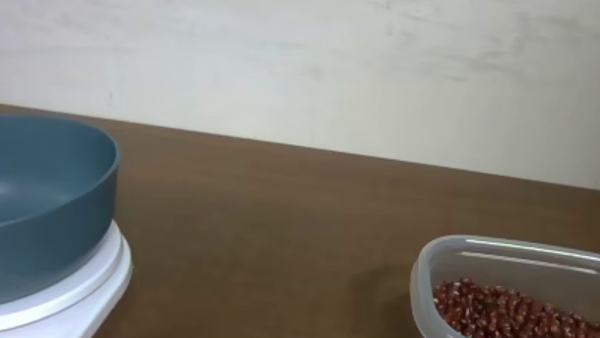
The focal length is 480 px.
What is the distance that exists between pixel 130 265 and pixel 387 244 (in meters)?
0.222

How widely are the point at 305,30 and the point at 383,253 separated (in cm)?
28.8

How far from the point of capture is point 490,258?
12.57 inches

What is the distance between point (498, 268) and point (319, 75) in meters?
0.350

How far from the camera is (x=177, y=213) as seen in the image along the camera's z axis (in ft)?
1.538

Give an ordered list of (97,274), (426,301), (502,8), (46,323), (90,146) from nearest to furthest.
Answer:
(426,301) < (46,323) < (97,274) < (90,146) < (502,8)

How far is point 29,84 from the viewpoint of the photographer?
67.3cm

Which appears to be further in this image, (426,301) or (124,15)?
(124,15)

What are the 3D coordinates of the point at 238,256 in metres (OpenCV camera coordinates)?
(-0.051, 0.075, 0.412)

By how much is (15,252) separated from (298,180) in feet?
1.060

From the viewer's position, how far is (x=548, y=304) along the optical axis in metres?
0.316

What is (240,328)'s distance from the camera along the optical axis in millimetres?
337

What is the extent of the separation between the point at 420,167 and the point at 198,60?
306 mm

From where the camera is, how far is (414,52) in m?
0.566

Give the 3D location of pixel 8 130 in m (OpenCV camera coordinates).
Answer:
(-0.216, -0.028, 0.380)

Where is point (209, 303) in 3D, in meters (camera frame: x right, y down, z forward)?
(-0.067, 0.100, 0.359)

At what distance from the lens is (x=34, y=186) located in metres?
0.385

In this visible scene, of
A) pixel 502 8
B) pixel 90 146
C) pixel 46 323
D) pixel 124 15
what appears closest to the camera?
pixel 46 323

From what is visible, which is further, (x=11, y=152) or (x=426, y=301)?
(x=11, y=152)

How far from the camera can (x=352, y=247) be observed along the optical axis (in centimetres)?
43.7

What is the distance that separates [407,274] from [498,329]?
0.127 m

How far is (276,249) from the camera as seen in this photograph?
0.427m

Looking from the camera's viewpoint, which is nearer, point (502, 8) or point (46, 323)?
point (46, 323)
